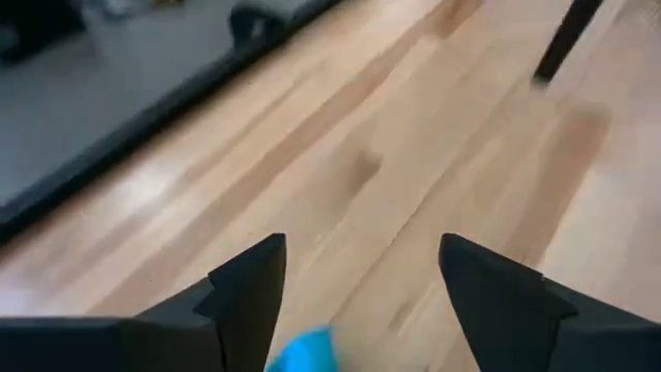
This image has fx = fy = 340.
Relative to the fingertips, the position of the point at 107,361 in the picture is lower.
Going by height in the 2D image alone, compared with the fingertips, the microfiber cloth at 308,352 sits lower.
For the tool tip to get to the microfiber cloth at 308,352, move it 25 mm left, 102 mm down and 55 mm forward.
